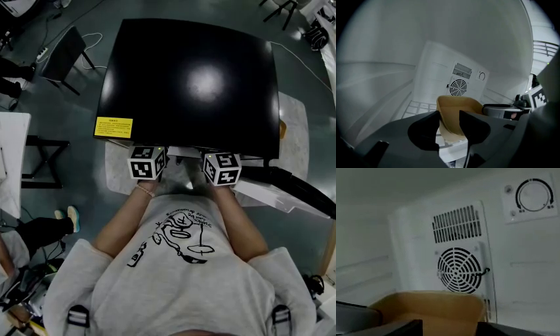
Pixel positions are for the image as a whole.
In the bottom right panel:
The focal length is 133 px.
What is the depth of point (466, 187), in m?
0.181
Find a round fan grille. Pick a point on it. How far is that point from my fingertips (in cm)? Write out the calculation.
Where the fingertips would meet: pixel (439, 320), depth ≈ 10.7 cm
Round fan grille: pixel (462, 266), depth ≈ 20.1 cm
Ahead = object depth - fingertip depth = 20.1 - 10.7 = 9.4 cm
Right of the fingertips ≈ 2.8 cm
Down from the fingertips ≈ -3.9 cm
Straight-line distance = √(ahead² + right² + down²) = √(9.4² + 2.8² + (-3.9)²) = 10.6 cm
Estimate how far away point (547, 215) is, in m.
0.133
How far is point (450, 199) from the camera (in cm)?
20.1
